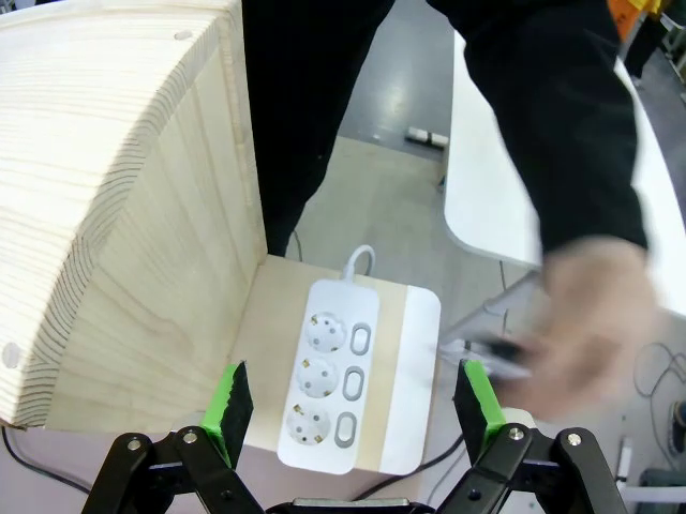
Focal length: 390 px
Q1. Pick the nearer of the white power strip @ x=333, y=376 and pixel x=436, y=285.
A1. The white power strip @ x=333, y=376

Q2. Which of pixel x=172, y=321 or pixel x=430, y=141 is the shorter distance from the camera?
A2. Pixel x=172, y=321

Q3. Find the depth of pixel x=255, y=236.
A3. 35.9cm

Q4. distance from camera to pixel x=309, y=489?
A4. 37.1cm

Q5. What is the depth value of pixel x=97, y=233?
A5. 11.2cm

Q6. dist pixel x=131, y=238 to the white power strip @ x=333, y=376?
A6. 24.1cm

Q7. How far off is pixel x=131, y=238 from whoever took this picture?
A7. 13.7cm

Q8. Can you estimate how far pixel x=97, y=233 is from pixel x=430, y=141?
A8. 180.8cm

